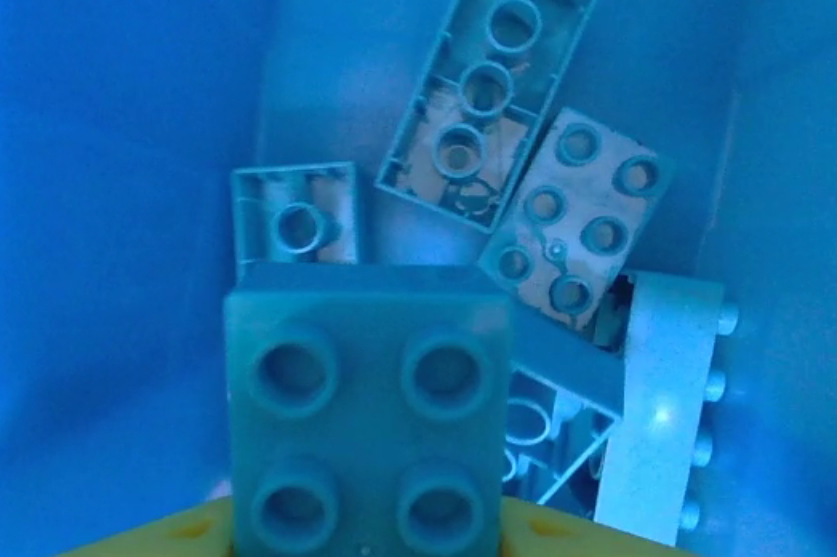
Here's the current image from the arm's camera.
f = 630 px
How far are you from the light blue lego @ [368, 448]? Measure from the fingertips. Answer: 0.026 metres
